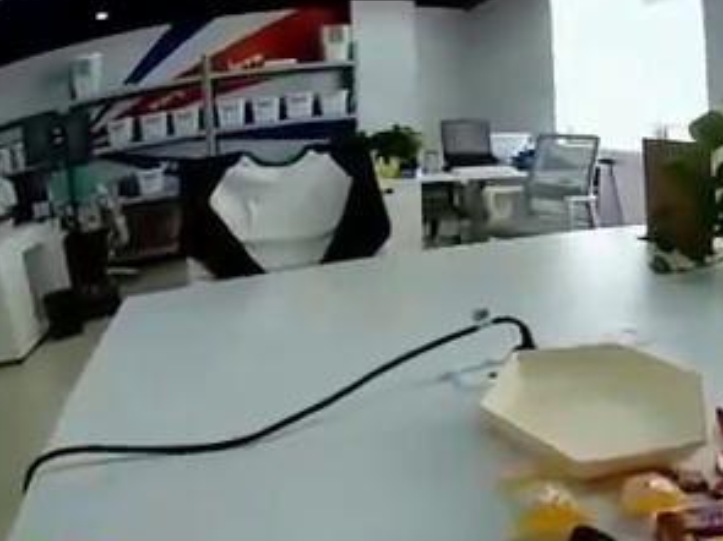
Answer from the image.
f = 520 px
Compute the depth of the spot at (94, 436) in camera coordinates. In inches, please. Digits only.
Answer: 18.4
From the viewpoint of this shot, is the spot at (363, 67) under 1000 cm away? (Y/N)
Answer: Y
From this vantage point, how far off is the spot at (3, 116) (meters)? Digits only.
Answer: 4.193
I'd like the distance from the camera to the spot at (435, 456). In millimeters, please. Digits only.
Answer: 400
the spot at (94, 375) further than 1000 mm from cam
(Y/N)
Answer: N
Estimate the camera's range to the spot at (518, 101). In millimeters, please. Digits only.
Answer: 4496
